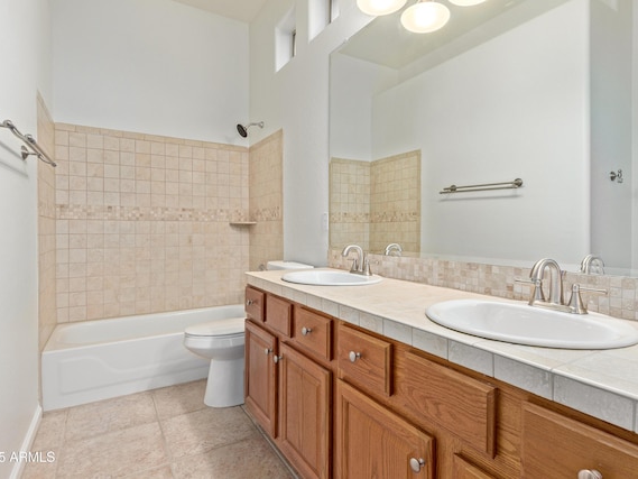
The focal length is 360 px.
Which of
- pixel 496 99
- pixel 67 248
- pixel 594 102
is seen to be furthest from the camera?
pixel 67 248

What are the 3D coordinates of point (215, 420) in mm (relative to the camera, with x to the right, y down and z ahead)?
(-600, 1056, 2147)

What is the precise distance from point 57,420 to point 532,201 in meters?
2.73

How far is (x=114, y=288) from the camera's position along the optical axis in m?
3.11

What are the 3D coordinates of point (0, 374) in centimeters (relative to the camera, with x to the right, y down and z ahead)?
(-125, 53, 147)

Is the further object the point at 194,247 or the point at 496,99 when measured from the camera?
the point at 194,247

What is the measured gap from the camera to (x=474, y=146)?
142 centimetres

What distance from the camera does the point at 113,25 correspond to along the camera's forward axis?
306 centimetres

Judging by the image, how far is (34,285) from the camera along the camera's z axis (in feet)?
6.83

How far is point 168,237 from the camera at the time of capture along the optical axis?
3.32 metres

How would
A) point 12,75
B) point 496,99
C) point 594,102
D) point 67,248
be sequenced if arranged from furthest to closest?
1. point 67,248
2. point 12,75
3. point 496,99
4. point 594,102

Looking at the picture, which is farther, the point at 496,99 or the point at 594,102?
the point at 496,99

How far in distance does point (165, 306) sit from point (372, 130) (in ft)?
7.96

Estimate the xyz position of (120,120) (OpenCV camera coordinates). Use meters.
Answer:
(-1.66, -1.00, 3.11)

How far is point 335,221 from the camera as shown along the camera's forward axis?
229 centimetres

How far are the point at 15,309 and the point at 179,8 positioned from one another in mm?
2868

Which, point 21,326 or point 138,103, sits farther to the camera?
point 138,103

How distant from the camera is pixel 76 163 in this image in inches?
117

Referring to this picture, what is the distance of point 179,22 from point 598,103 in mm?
3433

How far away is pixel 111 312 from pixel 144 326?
0.29 metres

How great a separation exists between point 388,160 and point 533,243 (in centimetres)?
92

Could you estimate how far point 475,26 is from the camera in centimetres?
145

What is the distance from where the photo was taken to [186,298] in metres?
3.40
